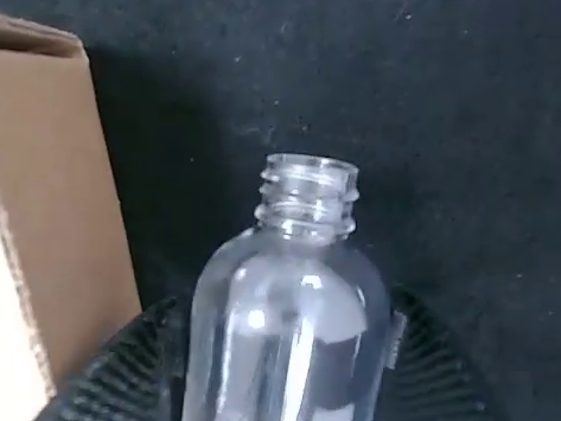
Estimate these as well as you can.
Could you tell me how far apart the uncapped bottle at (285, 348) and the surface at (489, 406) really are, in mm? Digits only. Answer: 39
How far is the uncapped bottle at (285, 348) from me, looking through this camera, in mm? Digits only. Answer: 108
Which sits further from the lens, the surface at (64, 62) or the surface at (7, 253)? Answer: surface at (64, 62)
